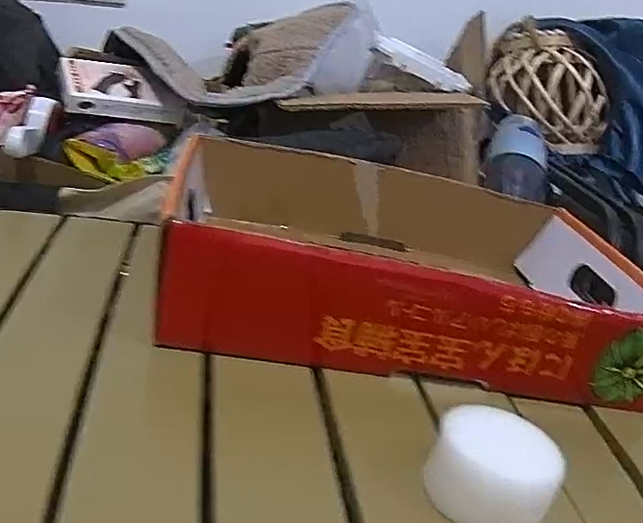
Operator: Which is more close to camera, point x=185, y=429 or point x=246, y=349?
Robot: point x=185, y=429
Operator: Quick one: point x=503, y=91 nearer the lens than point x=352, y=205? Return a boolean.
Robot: false
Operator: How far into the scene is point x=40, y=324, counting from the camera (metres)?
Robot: about 0.35 meters
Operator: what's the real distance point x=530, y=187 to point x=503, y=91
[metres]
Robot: about 0.33 meters
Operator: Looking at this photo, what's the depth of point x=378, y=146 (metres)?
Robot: about 0.61 meters
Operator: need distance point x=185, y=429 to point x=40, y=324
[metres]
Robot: about 0.12 meters
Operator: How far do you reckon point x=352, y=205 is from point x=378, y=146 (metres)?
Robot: about 0.07 meters
